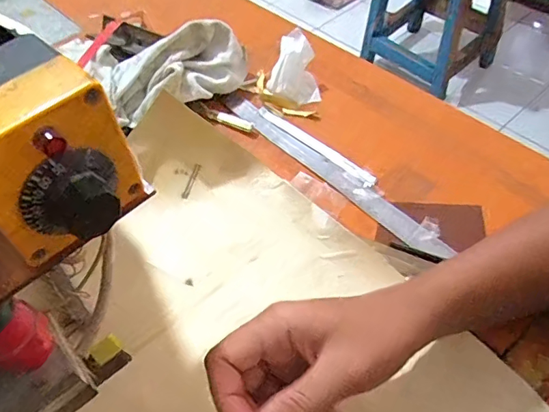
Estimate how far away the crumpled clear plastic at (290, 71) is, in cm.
58.2
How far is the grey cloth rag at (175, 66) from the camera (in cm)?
57.2
